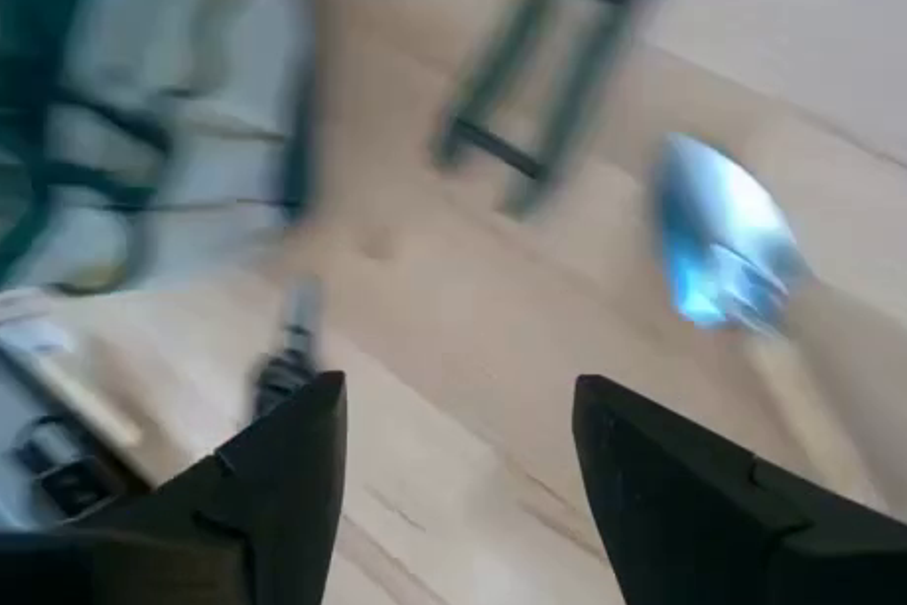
Prompt: To place a caption next to the trowel handle seen at (x=775, y=357) inside the gap between the trowel handle seen at (x=775, y=357) and the gripper, should it sit to the left or right of the trowel handle seen at (x=775, y=357)? Return JSON.
Response: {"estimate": "left"}

Prompt: Which side edge of the frame is the wooden-handled trowel seen at (x=736, y=268) closest to: right or left? Return JSON.
Response: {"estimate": "right"}

